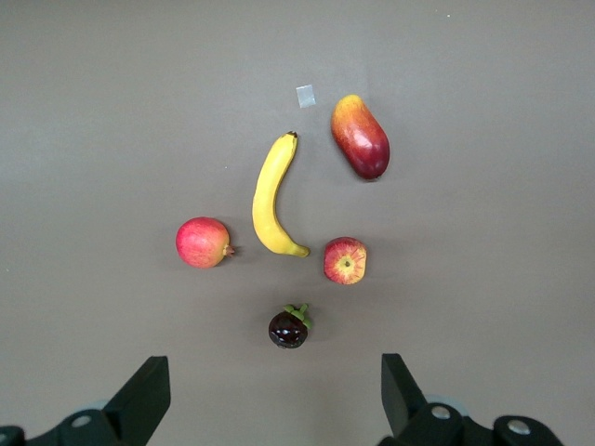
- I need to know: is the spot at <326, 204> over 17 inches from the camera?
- yes
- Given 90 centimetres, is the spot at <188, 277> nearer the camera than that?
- yes
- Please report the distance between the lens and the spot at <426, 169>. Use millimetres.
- 542 millimetres
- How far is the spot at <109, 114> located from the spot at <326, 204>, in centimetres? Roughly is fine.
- 37 centimetres
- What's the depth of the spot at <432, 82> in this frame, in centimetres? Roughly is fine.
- 52 centimetres
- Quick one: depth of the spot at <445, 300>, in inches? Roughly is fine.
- 23 inches
